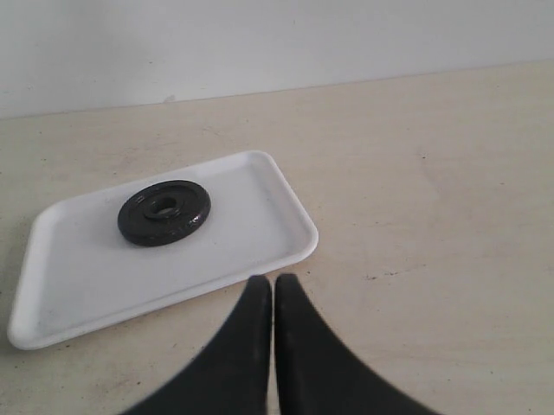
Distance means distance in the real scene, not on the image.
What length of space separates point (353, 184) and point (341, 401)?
39.4cm

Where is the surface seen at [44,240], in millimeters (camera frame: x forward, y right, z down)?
(432, -232, 52)

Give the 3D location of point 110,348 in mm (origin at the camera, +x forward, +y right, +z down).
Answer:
(324, -124, 120)

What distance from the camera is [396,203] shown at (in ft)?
1.357

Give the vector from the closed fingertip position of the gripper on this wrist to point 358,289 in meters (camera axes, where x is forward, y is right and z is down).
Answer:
(0.217, 0.066, 0.047)

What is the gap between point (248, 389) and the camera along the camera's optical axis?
0.214 feet

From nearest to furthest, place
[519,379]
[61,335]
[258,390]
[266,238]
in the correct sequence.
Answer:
[258,390] < [519,379] < [61,335] < [266,238]

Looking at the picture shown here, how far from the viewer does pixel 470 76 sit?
2.033ft

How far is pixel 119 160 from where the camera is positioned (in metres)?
0.554

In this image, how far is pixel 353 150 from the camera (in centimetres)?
50.1

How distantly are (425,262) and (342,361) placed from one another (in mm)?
298

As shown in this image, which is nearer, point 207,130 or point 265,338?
point 265,338

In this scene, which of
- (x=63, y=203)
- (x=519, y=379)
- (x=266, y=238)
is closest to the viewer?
(x=519, y=379)

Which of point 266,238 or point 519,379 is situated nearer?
point 519,379

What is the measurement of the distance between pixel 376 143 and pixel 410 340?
26.6 centimetres

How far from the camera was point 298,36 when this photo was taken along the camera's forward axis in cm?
61.1

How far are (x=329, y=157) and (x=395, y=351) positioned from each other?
0.828ft

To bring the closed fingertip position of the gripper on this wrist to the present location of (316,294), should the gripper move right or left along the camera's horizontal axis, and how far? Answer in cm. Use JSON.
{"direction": "right", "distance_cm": 3.3}

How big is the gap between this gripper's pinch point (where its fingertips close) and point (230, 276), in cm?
24.8

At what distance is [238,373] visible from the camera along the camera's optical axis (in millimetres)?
70

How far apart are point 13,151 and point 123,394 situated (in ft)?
1.509

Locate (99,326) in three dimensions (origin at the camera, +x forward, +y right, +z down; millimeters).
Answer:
(331, -135, 106)

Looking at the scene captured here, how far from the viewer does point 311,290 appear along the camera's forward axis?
1.120 feet

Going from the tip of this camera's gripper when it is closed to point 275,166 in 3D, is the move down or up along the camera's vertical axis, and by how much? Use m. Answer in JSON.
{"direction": "up", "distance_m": 0.058}

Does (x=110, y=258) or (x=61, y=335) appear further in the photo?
(x=110, y=258)

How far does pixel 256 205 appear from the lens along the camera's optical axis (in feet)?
1.437

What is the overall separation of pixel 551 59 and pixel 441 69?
0.155 m
